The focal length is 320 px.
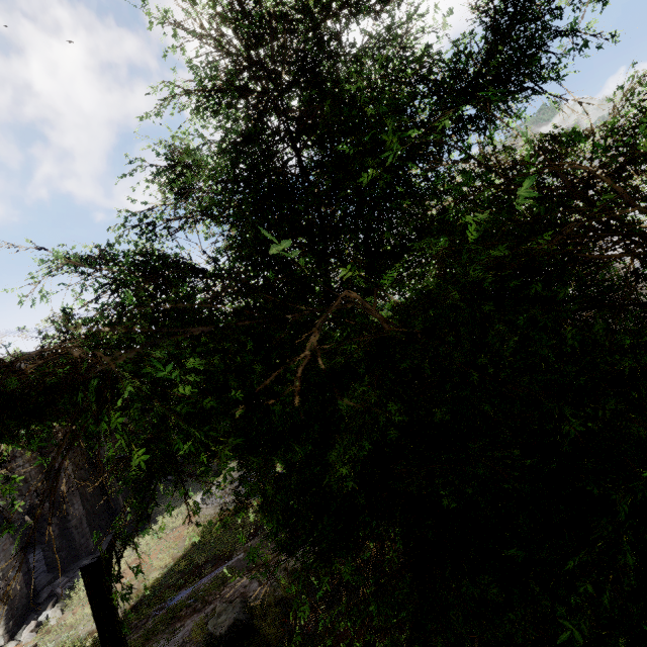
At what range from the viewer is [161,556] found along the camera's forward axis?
15445mm

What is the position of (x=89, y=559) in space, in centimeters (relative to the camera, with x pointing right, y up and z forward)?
(-451, -455, 623)

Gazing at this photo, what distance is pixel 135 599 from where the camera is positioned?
43.6ft

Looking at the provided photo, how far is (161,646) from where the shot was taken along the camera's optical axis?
10570 millimetres

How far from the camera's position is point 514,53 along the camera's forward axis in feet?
12.9

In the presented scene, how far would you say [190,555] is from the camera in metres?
15.1

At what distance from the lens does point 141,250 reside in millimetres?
5102

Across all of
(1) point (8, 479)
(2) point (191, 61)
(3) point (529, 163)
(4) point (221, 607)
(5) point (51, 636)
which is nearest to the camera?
(3) point (529, 163)

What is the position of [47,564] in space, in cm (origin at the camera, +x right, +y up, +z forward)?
(-1465, -1278, 1714)

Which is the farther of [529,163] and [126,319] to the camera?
[126,319]

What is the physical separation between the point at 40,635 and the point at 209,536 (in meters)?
6.84

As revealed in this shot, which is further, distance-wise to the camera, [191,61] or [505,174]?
[191,61]

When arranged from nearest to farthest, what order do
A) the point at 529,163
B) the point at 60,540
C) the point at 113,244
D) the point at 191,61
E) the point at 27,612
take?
1. the point at 529,163
2. the point at 191,61
3. the point at 113,244
4. the point at 27,612
5. the point at 60,540

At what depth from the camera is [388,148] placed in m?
2.22

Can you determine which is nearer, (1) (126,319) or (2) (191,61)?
(2) (191,61)

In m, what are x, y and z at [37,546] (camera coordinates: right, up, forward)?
(-19.15, -14.94, 21.69)

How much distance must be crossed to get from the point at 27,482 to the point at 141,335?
21.8 meters

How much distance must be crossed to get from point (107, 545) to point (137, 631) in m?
8.10

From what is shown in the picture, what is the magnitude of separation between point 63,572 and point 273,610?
1458cm

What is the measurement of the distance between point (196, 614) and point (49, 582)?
35.6ft

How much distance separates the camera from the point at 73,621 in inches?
520

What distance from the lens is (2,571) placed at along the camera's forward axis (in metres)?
13.8

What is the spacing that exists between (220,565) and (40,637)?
7429 mm
